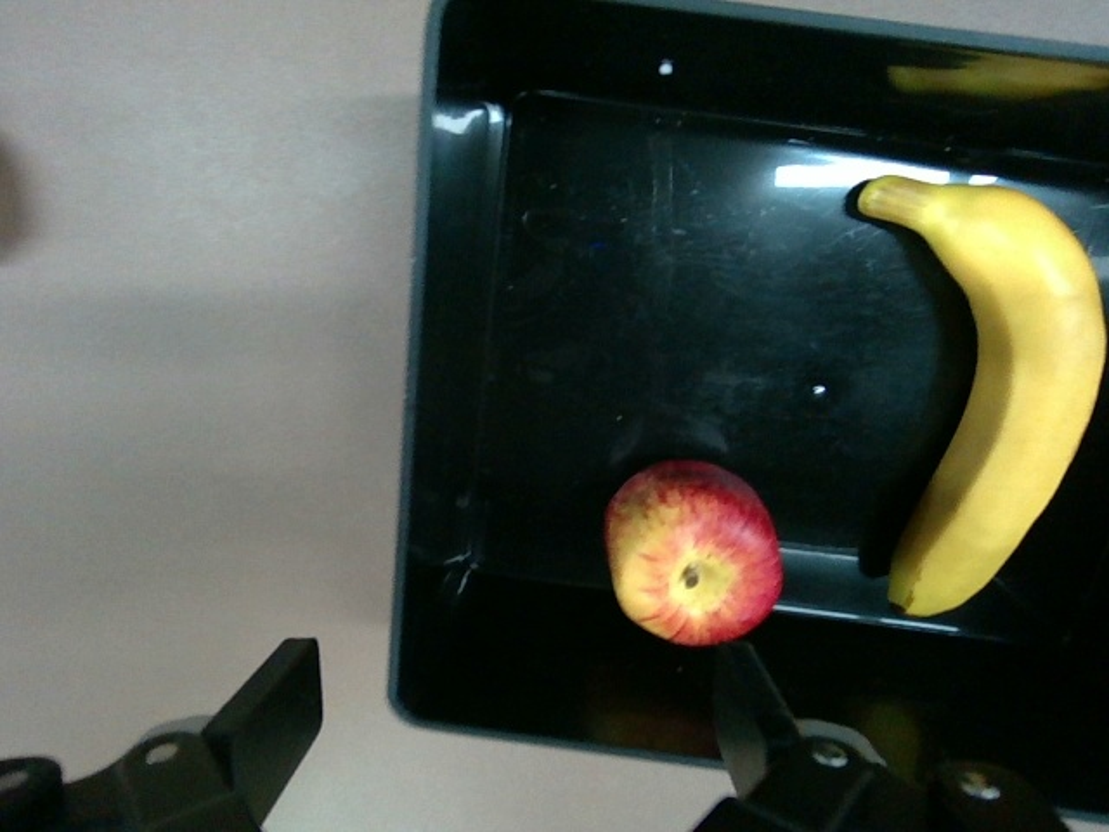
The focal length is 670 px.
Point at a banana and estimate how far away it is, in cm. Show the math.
Position in the image: (1014, 399)
Opposite edges: (976, 186), (1004, 564)
Apparent size = sqrt((1004 - 976)^2 + (564 - 186)^2) = 379 px
Real size ≈ 15.4 cm
Depth = focal length * real size / apparent size = 670 * 15.4 / 379 = 27.2 cm
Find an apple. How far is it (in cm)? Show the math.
Position in the image: (693, 552)
Opposite edges: (677, 459), (708, 645)
Apparent size = sqrt((708 - 677)^2 + (645 - 459)^2) = 189 px
Real size ≈ 7.7 cm
Depth = focal length * real size / apparent size = 670 * 7.7 / 189 = 27.3 cm
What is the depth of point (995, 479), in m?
0.268
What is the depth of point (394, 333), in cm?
30.4
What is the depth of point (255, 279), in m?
0.301
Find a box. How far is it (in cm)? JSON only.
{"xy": [416, 347], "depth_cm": 20.3}
